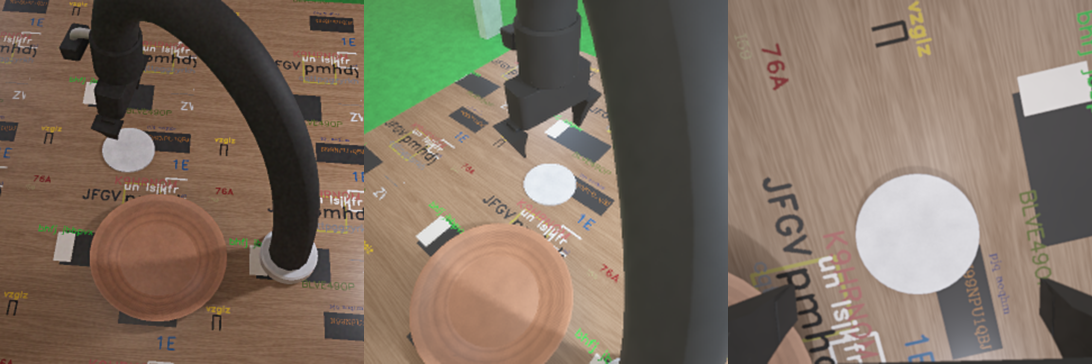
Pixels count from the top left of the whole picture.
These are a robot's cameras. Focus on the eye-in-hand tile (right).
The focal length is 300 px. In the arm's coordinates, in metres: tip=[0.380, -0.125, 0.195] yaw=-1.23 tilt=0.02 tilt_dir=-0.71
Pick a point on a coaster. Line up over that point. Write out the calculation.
Coaster: pixel (918, 233)
Spot straight below the gripper: (924, 230)
Error right in the image ≈ -0.005 m
Error up in the image ≈ -0.001 m
Image right, in the arm's axes = (cos(yaw), sin(yaw)) = (cos(-1.23), sin(-1.23)) = (0.334, -0.942)
Image up, in the arm's axes = (-sin(yaw), cos(yaw)) = (0.942, 0.334)
Move = error right × image right + error up × image up = -0.005 × (0.334, -0.942) + (-0.001) × (0.942, 0.334) = (-0.003, 0.004) m
New position = tip + move = (0.380, -0.125) + (-0.003, 0.004) = (0.377, -0.121) m
Length of the move = √((-0.003)² + 0.004²) = 0.005 m
Lined up already (within 0.02 m)? 0.005 < 0.02, so yes
